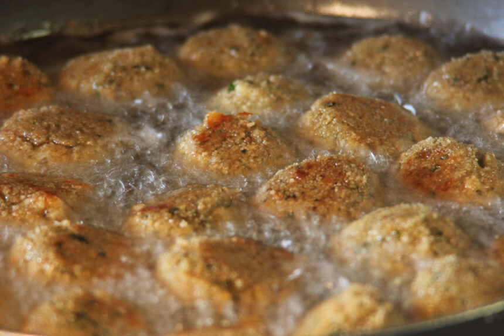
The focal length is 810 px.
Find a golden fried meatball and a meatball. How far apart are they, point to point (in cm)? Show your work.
Golden fried meatball: pixel (399, 238), depth ≈ 25.5 cm
Meatball: pixel (227, 273), depth ≈ 24.6 cm
Difference in the image plane ≈ 5.5 cm
Depth difference = 25.5 - 24.6 = 0.9 cm
Straight-line distance = √(difference in the image plane² + depth difference²) = √(5.5² + 0.9²) = 5.6 cm
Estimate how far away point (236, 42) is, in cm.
37.9
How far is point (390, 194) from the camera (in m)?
0.289
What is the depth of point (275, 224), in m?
0.275
